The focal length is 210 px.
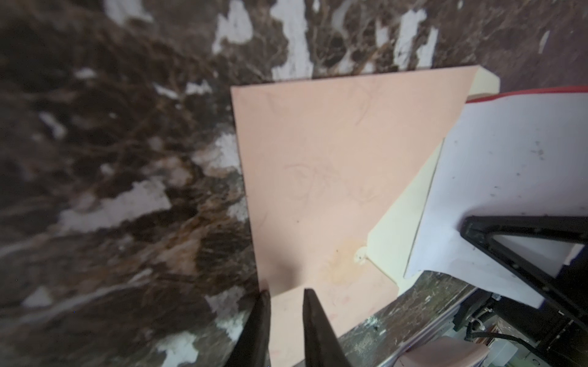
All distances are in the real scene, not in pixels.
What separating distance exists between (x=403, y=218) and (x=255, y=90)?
108mm

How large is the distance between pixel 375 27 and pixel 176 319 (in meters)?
0.119

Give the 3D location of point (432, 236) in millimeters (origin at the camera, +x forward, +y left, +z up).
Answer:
(142, -101, -34)

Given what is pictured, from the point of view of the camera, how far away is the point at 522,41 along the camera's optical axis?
10.4 cm

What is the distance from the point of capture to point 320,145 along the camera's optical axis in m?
0.074

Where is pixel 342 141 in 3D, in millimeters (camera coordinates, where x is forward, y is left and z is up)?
(77, -21, 15)

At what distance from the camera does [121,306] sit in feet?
0.217

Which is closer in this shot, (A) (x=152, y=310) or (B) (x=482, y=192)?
(A) (x=152, y=310)

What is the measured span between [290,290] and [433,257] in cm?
12.2

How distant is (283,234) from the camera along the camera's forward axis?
0.275 feet

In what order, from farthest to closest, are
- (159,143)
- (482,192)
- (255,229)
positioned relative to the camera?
(482,192) > (255,229) > (159,143)

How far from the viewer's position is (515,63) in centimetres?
10.9

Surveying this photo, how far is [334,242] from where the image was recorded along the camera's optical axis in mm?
101

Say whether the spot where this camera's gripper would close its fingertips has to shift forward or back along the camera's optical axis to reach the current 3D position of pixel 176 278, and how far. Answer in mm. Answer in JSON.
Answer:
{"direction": "back", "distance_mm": 23}

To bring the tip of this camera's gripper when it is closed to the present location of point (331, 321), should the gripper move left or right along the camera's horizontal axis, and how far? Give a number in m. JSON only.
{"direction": "right", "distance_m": 0.031}

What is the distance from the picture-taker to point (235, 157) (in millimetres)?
63

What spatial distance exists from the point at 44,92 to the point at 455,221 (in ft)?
0.638

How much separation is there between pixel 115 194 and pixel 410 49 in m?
0.104

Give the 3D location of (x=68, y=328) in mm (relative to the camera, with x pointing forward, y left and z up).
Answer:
(62, 65, -41)

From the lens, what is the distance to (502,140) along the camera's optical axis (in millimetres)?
106

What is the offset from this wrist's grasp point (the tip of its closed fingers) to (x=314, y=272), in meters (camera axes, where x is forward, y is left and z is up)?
(0.010, -0.015, 0.009)

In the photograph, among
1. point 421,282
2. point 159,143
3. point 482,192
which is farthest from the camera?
point 421,282

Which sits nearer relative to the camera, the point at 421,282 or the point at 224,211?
the point at 224,211

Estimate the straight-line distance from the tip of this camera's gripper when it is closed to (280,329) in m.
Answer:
0.029

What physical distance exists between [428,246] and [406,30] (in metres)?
0.133

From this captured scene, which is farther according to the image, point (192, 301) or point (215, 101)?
point (192, 301)

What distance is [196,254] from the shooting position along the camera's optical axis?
0.070 meters
